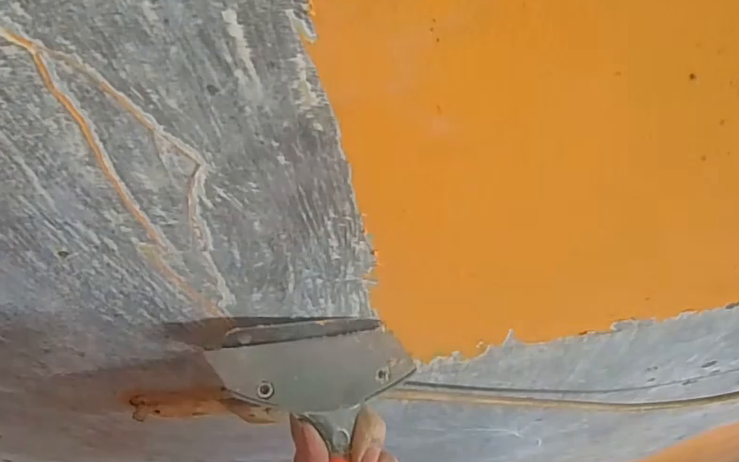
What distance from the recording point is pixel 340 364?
288 mm

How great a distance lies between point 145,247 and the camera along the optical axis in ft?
0.710

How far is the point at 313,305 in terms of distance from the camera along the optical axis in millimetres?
278

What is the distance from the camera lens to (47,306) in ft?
0.834

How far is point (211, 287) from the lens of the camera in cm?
25.0

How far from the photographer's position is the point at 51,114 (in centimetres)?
14.8

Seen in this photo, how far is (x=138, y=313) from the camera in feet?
0.875

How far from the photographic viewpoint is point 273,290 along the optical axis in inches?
10.23

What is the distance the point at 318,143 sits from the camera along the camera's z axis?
0.179m
